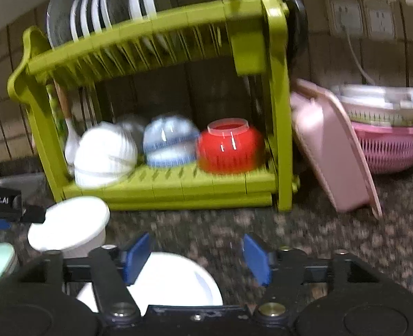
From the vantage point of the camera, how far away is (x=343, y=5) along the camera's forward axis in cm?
45.2

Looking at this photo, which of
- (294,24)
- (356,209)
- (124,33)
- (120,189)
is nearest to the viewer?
(294,24)

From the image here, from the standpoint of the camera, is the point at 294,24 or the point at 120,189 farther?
the point at 120,189

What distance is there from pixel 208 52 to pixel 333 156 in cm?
24.3

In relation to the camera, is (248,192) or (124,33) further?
(248,192)

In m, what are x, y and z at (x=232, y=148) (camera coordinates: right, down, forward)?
(0.039, -0.029, 0.379)

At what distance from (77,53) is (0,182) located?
0.747 m

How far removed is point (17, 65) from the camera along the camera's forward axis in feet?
2.053

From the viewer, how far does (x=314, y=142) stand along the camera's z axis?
29.8 cm

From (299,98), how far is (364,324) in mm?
376

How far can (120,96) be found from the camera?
63.2cm

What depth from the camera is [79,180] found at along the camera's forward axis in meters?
0.418

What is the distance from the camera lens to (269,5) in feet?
0.791

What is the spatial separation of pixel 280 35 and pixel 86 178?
37.3 cm

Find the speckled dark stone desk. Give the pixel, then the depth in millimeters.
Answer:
(363,240), 277 millimeters

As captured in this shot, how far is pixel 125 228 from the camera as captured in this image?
0.386 m

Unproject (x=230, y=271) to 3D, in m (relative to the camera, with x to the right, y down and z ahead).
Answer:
(0.028, 0.119, 0.277)

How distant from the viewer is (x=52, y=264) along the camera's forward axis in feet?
0.230
